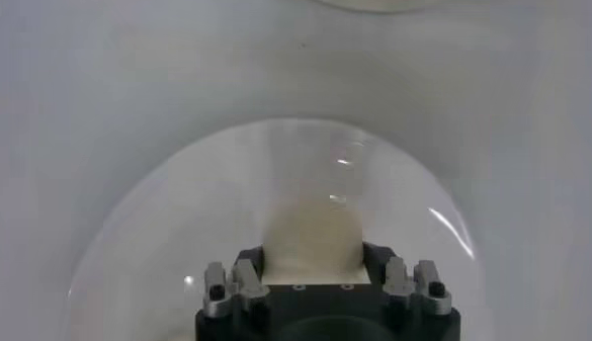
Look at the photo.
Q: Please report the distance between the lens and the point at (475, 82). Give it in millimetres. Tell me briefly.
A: The point at (475, 82) sits 284 mm from the camera.
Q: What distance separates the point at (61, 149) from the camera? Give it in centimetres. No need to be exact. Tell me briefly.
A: The point at (61, 149) lies at roughly 23 cm from the camera.
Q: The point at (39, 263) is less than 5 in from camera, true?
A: No
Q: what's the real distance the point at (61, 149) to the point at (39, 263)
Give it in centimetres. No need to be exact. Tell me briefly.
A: As the crow flies, the point at (61, 149) to the point at (39, 263) is 8 cm.
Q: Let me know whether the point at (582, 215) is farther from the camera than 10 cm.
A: Yes
